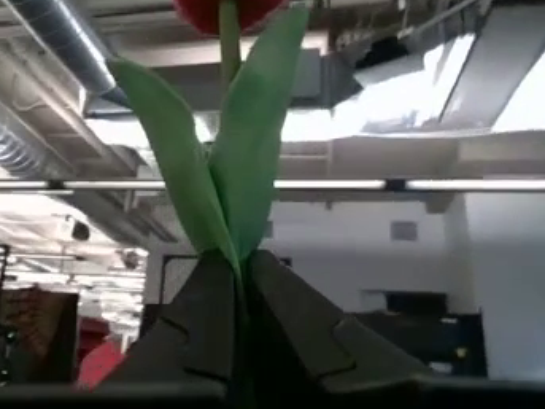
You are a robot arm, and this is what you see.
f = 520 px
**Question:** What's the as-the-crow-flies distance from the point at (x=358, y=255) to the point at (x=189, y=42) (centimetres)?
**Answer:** 251.6 cm

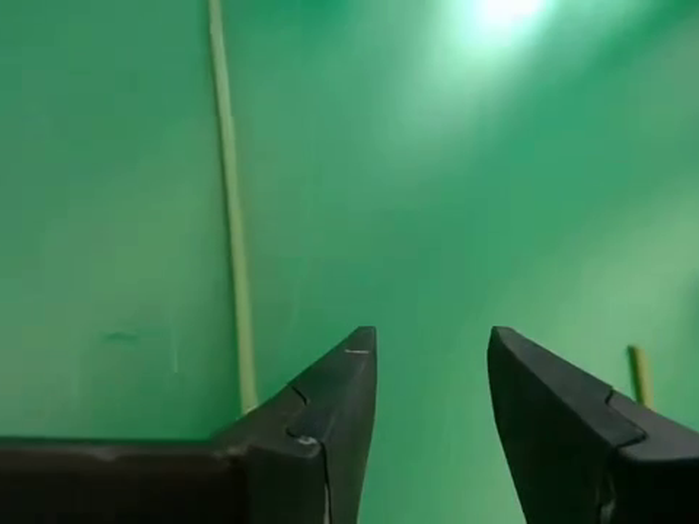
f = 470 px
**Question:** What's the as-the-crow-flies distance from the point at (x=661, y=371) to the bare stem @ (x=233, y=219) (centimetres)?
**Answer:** 21.3 cm

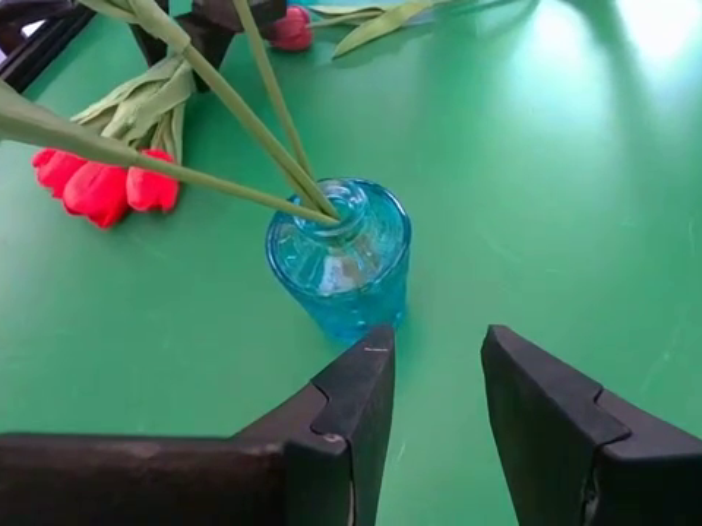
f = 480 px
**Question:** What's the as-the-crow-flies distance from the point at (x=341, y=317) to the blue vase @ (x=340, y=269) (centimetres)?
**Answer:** 3.5 cm

